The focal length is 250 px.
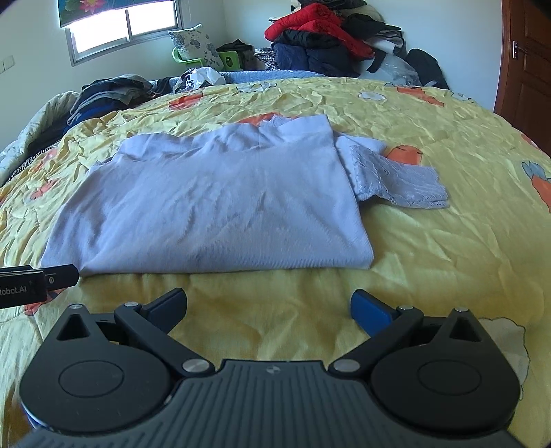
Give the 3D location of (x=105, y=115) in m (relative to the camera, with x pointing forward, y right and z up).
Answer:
(0.594, -0.493, 0.342)

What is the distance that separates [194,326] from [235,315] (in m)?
0.026

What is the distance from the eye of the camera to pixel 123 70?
63.40 inches

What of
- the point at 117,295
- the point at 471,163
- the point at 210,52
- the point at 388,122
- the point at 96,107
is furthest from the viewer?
the point at 210,52

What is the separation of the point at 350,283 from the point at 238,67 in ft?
7.893

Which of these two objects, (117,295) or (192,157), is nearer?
(117,295)

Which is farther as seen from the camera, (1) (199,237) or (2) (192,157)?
(2) (192,157)

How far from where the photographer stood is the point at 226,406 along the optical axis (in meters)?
0.042

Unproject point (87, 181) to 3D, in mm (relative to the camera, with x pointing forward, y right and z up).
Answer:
(246, -220, 58)

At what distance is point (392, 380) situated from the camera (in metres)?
0.047

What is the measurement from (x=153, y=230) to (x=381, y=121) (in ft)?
1.185

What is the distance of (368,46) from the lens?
123.5cm

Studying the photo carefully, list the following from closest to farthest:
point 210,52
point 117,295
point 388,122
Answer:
point 117,295
point 388,122
point 210,52

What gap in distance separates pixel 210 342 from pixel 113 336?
2.76 inches

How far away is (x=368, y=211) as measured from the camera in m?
0.198

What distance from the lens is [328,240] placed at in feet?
0.576

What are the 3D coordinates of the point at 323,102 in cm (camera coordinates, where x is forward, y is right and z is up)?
(43.9, 10.0, 24.1)

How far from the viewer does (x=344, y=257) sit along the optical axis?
163 millimetres

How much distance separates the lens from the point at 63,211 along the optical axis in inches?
8.14

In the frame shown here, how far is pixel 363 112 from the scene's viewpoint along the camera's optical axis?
39.1cm

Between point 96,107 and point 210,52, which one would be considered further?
point 210,52

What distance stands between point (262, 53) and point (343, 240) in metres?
1.591

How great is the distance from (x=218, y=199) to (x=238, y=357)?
134 mm
